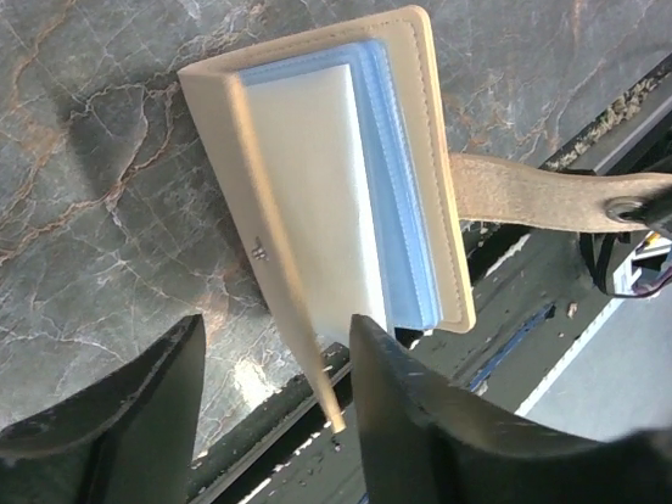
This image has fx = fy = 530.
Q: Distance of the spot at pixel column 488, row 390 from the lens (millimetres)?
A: 334 millimetres, roughly.
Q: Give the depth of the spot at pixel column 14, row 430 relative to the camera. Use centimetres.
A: I'd say 6.9 centimetres.
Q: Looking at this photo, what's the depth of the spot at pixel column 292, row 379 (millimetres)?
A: It's 237 millimetres away.
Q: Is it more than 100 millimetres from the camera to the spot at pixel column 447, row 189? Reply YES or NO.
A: YES.
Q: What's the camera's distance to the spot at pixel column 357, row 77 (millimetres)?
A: Maybe 131 millimetres.
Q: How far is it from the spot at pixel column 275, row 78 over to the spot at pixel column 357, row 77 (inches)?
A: Roughly 0.8 inches.
